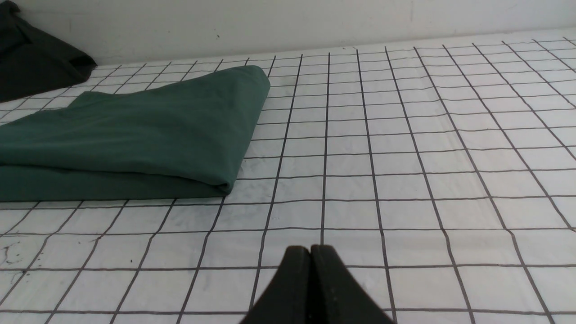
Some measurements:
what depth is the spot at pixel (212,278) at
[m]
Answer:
The depth is 0.304 m.
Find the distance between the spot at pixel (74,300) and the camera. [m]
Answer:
Roughly 0.296 m from the viewpoint.
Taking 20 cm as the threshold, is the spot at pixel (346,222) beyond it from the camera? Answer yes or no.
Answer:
yes
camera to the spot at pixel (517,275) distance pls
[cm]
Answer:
The camera is 28.0 cm from the spot at pixel (517,275).
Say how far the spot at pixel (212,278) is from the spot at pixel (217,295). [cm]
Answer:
Somewhere around 1.8 cm.
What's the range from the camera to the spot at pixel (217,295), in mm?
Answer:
289 mm, roughly.
